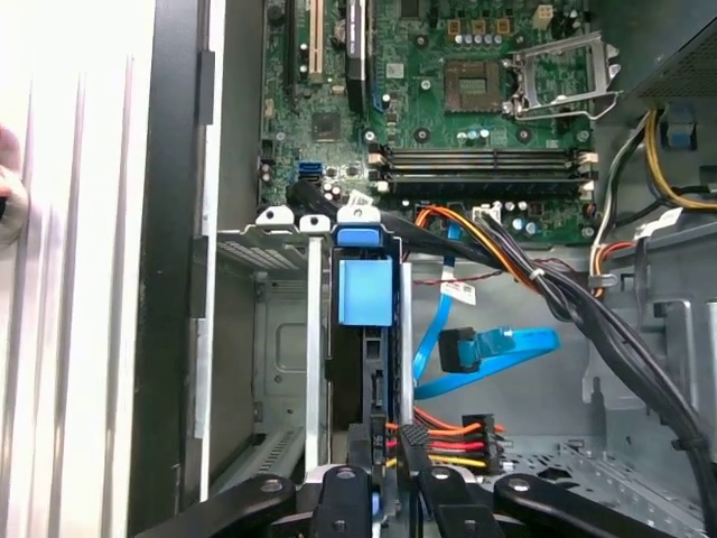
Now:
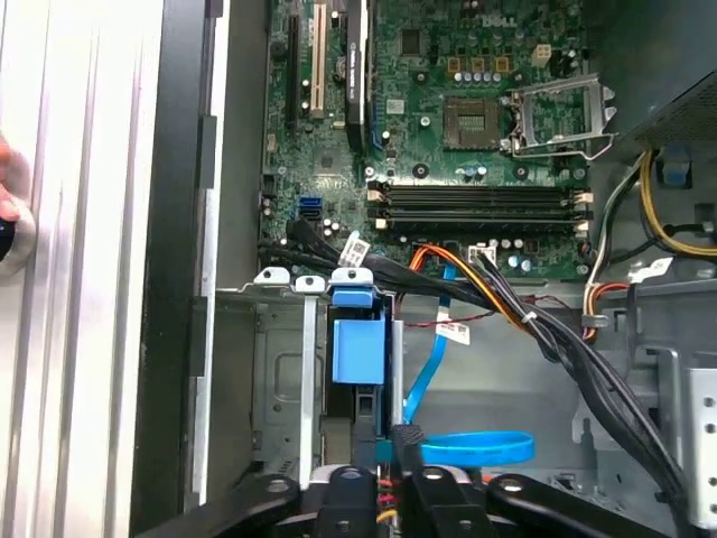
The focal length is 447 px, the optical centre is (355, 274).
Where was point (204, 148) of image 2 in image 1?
[203, 83]
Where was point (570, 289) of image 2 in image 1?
[576, 253]
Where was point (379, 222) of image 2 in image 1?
[381, 185]
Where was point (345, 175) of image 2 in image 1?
[345, 140]
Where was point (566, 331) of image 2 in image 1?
[575, 286]
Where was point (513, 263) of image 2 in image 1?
[518, 226]
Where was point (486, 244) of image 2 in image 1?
[490, 206]
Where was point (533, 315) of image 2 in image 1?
[541, 272]
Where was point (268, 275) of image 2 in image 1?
[271, 215]
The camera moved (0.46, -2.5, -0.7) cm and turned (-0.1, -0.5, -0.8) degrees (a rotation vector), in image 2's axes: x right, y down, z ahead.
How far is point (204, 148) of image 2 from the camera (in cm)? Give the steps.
Same point in image 1: (203, 83)
Lens distortion: small
Without the rotation = (203, 83) rotated by (0.1, 0.5, 0.8) degrees = (210, 81)
Disparity in y = 81 - 148 = -67 px
Pixels from centre = 81 - 274 = -193 px
Depth = (focal length * move down - pixels from centre * move ahead) / disparity = (447 * (-2.5) - (-193) * (-0.7)) / (-67) = (-1117.5 - 135.1) / (-67) = -1252.6 / (-67) = 18.7 cm
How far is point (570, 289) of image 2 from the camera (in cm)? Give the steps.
Same point in image 1: (576, 253)
Lens distortion: small
Without the rotation = (576, 253) rotated by (0.1, 0.5, 0.8) degrees = (581, 255)
Disparity in y = 255 - 289 = -34 px
Pixels from centre = 255 - 274 = -19 px
Depth = (focal length * move down - pixels from centre * move ahead) / disparity = (447 * (-2.5) - (-19) * (-0.7)) / (-34) = (-1117.5 - 13.3) / (-34) = -1130.8 / (-34) = 33.3 cm
